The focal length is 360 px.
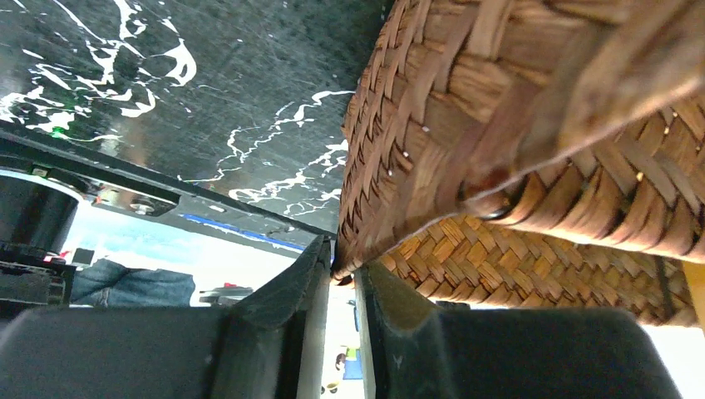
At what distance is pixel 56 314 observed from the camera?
3.3 cm

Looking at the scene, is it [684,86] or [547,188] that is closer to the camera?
[684,86]

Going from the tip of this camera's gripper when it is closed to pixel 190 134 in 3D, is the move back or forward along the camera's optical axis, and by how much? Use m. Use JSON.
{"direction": "forward", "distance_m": 0.055}

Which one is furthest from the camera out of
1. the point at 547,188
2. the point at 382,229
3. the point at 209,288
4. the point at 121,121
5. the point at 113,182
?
the point at 209,288

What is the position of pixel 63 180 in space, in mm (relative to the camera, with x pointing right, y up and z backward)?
(-213, 17, -268)

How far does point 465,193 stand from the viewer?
2.58 inches

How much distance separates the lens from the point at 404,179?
0.303 ft

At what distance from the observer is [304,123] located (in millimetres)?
182

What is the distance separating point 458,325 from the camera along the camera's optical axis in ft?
0.11

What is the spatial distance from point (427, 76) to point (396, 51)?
0.090 feet

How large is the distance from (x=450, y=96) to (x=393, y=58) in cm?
4.1

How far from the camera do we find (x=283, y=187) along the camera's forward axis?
0.876 ft

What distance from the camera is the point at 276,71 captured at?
5.77 inches

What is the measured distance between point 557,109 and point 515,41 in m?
0.02

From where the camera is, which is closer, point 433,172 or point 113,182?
point 433,172

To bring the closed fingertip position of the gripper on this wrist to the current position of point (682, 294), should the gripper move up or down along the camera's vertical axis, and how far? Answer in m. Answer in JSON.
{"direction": "down", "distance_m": 0.031}

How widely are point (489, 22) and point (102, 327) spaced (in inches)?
3.08

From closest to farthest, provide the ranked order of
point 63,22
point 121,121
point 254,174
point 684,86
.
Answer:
point 684,86, point 63,22, point 121,121, point 254,174

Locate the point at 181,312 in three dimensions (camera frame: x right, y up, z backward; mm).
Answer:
(-16, -10, -34)

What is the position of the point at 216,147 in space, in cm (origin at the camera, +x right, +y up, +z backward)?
(-7.9, 3.4, -21.8)

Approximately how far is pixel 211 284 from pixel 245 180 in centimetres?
89.9

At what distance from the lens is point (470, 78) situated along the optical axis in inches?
2.87

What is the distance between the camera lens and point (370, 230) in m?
0.11

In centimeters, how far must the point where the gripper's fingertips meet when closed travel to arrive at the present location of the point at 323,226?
20.5

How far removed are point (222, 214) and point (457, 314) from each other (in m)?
0.36

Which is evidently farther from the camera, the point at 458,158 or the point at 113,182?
the point at 113,182

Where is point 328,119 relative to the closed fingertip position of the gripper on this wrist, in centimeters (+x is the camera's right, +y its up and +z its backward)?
(-0.6, 5.9, -2.7)
